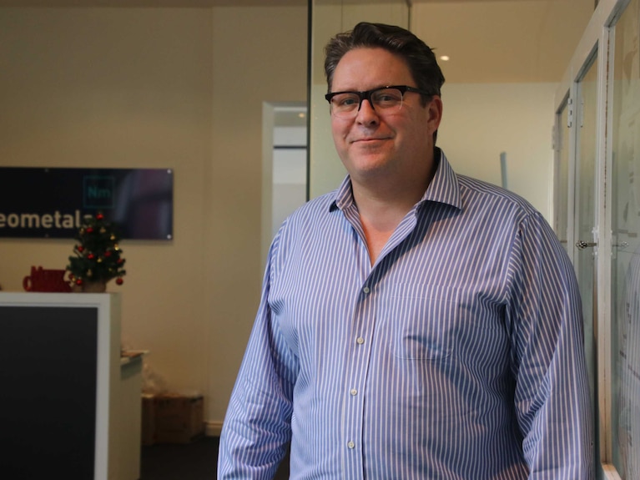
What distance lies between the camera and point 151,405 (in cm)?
586

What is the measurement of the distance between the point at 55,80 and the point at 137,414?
2654 millimetres

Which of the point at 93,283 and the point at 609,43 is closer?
the point at 609,43

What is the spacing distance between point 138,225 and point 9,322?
7.50ft

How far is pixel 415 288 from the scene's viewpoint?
1505 mm

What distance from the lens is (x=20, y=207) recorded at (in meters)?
6.24

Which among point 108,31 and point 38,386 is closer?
point 38,386

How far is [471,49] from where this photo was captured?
307 cm

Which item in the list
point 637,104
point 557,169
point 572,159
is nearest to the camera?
point 637,104

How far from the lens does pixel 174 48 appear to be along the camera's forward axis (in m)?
6.07

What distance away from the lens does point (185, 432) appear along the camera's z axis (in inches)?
231

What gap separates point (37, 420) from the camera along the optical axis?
12.8ft

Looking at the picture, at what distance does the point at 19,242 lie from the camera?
20.5 feet

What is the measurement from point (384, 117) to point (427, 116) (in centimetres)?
12

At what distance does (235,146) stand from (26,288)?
2151mm

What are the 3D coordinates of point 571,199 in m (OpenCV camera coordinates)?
(0.71, -0.11, 2.39)

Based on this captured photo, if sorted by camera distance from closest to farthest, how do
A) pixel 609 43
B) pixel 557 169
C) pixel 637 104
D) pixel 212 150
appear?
pixel 637 104
pixel 609 43
pixel 557 169
pixel 212 150

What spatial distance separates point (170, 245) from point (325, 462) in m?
4.72

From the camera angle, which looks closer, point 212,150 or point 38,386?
point 38,386

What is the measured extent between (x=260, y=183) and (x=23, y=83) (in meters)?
1.91

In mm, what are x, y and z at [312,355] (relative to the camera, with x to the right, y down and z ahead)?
(-14, 215, 1588)

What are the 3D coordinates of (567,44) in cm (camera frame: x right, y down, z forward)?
(83, -65, 284)

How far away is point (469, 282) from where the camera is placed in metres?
1.48
